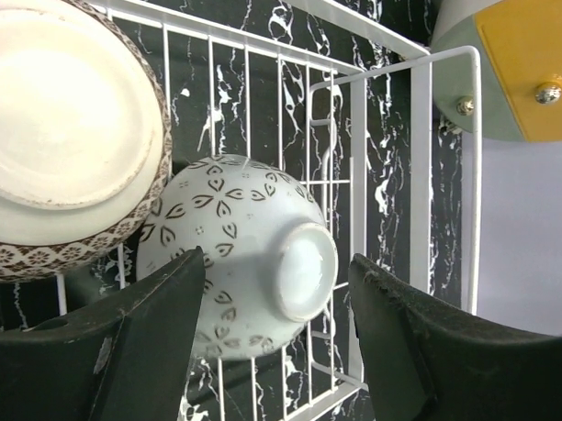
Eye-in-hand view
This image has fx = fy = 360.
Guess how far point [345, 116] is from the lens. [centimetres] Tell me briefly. Roughly 35.7 cm from the viewpoint.
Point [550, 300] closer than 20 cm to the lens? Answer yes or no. no
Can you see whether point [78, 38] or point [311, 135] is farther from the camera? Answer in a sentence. Point [311, 135] is further.
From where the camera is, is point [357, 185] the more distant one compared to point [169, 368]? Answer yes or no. yes
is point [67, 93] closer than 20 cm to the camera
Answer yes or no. yes
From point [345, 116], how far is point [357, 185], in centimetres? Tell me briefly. Straight line: 10.1 cm.
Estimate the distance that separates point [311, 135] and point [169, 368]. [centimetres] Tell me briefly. 25.5 cm
